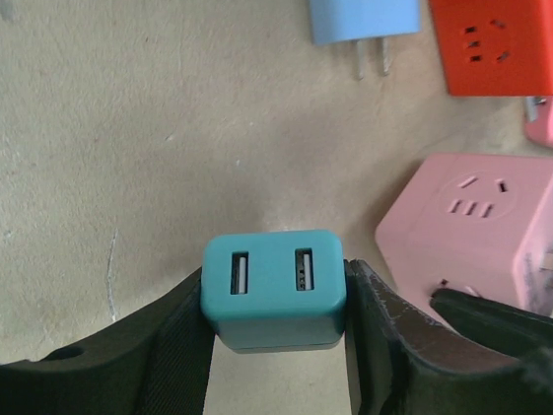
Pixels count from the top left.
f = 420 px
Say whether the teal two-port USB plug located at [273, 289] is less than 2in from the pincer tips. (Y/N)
Y.

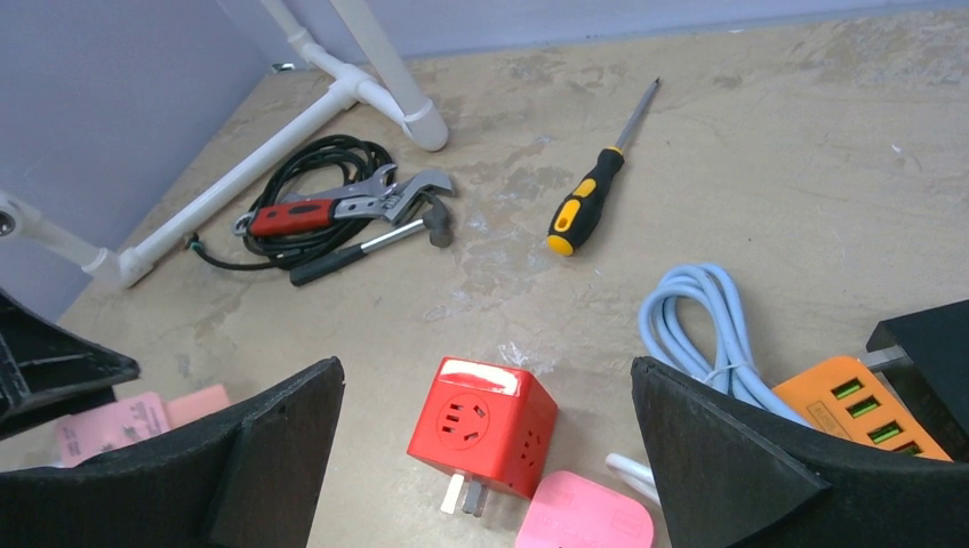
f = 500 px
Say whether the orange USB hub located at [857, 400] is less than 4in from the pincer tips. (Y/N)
N.

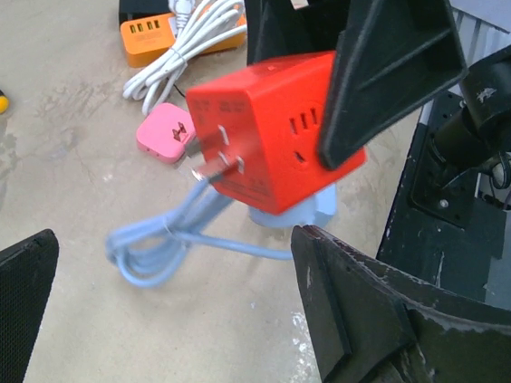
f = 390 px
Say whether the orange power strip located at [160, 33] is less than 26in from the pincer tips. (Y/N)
Y.

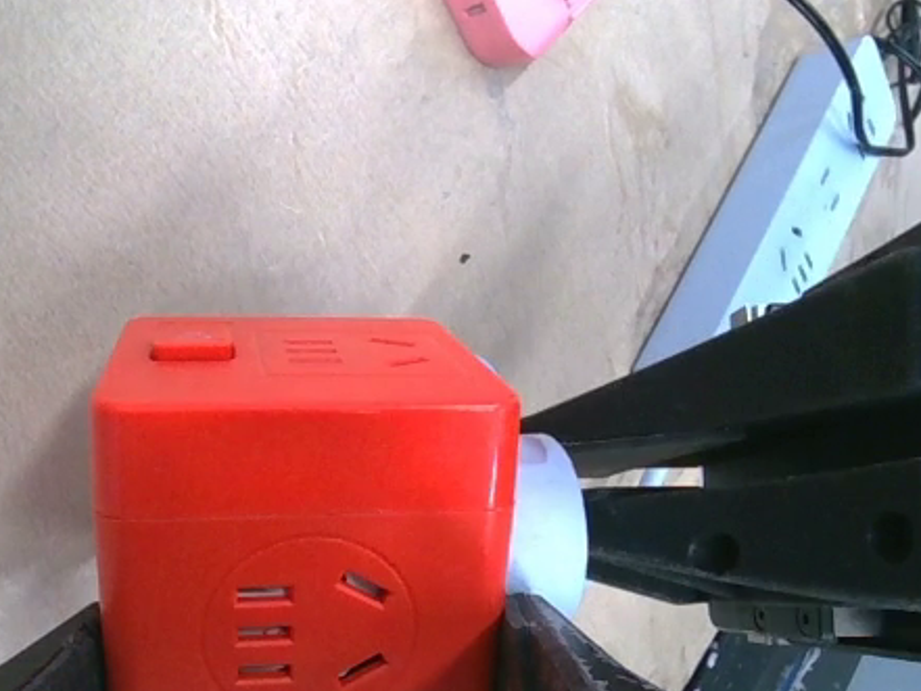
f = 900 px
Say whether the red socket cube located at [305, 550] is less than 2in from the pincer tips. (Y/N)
Y.

